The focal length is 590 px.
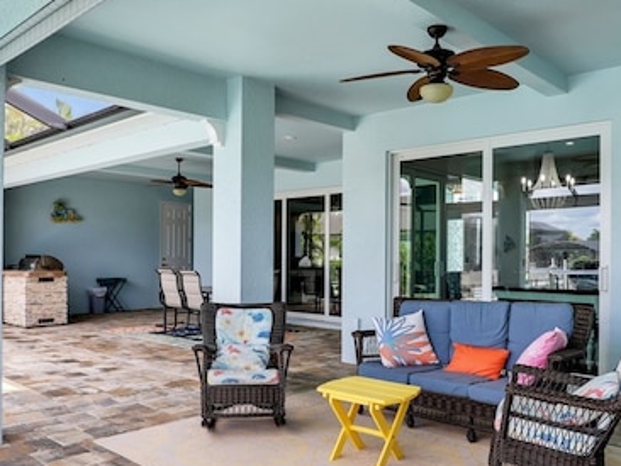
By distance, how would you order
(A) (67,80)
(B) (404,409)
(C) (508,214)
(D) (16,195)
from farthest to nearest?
(D) (16,195) > (C) (508,214) > (A) (67,80) > (B) (404,409)

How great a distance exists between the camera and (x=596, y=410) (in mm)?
2773

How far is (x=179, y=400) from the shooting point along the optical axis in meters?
5.01

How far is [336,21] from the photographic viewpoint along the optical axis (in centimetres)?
400

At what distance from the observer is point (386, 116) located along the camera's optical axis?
21.8ft

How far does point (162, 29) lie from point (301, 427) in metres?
3.00

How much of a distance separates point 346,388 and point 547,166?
10.6 ft

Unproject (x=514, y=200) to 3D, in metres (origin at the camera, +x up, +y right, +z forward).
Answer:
(0.31, 2.00, 5.79)

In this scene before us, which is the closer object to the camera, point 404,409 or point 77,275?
point 404,409

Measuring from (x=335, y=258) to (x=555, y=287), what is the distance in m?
5.22

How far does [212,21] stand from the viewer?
4.03 m

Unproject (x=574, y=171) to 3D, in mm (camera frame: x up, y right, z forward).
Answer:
(550, 2404, 5417)

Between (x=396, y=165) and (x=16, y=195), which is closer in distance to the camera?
(x=396, y=165)

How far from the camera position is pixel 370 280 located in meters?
6.66

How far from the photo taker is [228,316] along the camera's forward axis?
4623 mm

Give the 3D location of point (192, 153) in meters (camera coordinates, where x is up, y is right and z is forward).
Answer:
(1.21, -1.80, 9.09)

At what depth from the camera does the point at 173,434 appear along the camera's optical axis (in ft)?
13.3

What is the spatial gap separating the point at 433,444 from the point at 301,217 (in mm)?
7490

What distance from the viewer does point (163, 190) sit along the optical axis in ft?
43.6

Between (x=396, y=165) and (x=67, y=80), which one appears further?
(x=396, y=165)

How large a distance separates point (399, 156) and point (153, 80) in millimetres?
2912

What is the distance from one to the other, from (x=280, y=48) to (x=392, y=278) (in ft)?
9.76

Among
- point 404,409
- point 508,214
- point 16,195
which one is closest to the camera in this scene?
point 404,409
